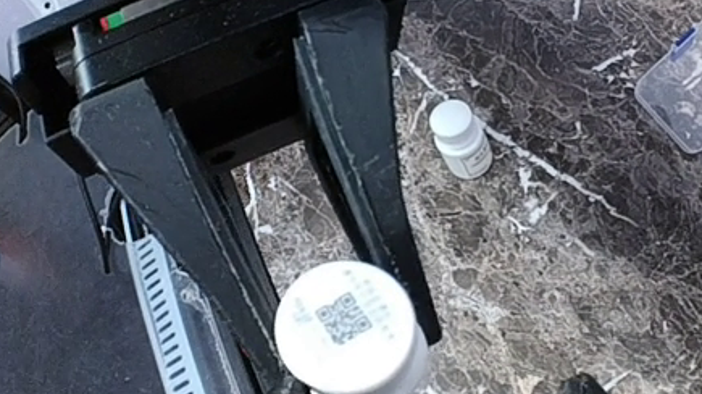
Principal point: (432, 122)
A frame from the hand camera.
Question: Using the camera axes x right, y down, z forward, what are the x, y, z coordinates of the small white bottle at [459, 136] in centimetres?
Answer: (1.8, 0.9, 35.5)

